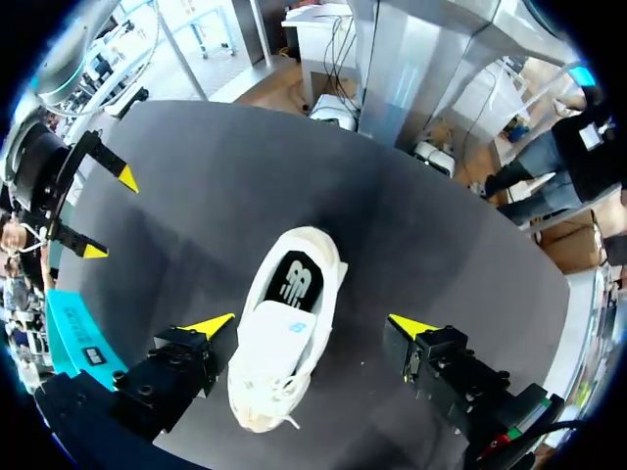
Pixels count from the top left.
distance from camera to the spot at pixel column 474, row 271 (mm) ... 268
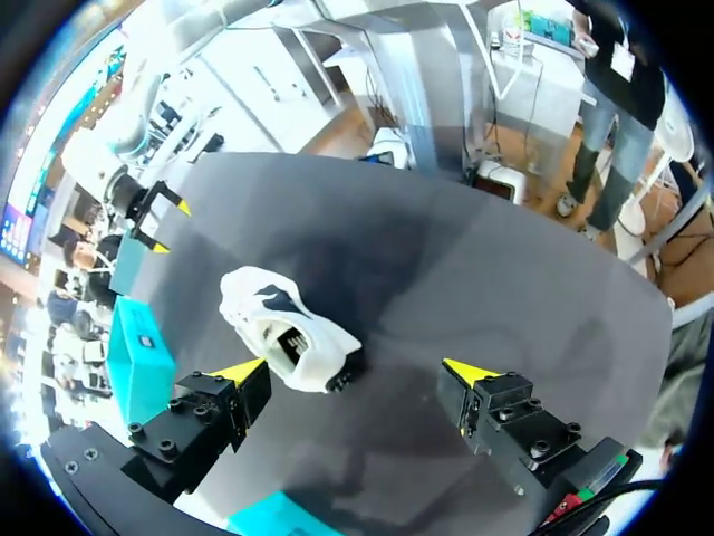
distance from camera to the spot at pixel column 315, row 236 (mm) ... 424
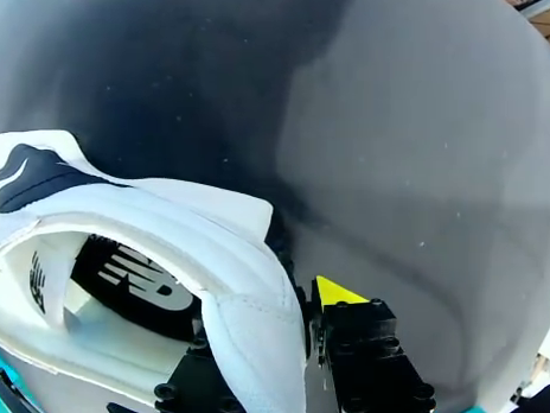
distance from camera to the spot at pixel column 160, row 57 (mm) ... 135
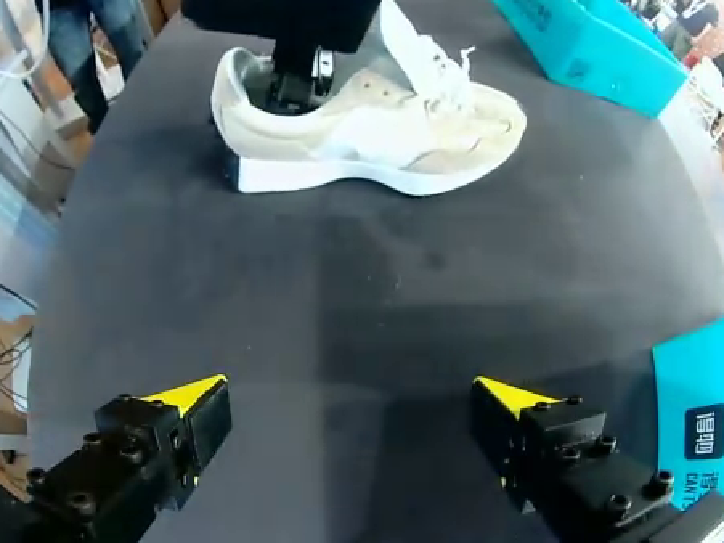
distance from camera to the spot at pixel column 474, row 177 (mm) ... 290
